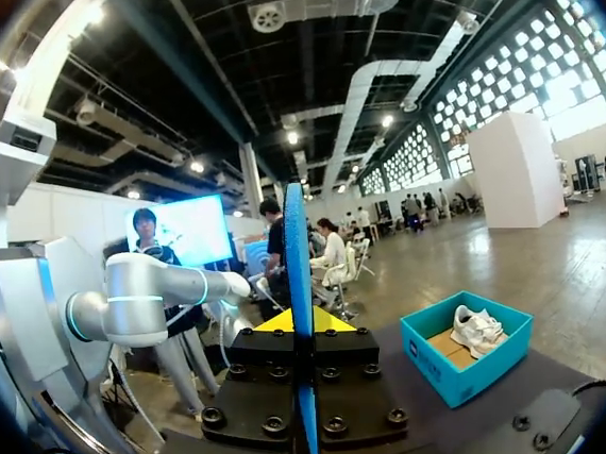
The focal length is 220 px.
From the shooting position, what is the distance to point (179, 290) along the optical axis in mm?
434

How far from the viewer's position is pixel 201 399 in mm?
1460

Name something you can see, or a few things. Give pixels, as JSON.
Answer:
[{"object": "insole", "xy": [299, 283]}]

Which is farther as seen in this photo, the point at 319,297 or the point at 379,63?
the point at 379,63

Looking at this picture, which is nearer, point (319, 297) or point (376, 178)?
point (319, 297)

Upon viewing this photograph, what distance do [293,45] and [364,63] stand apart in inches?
64.82

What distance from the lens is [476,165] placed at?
446.9 cm

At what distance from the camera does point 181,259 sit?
1882mm

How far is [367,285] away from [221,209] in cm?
288.7

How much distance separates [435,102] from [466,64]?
6.542 ft

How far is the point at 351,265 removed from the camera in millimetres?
2724

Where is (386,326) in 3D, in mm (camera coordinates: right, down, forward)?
(381, 459, 905)

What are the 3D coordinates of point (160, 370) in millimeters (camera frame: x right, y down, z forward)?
(-1705, 1706, 1846)

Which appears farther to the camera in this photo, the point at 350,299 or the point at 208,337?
the point at 350,299

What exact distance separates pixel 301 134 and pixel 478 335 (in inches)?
273.61

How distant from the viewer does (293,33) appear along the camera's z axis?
3058mm

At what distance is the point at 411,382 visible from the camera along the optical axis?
0.494m

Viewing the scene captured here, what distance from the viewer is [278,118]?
5832mm
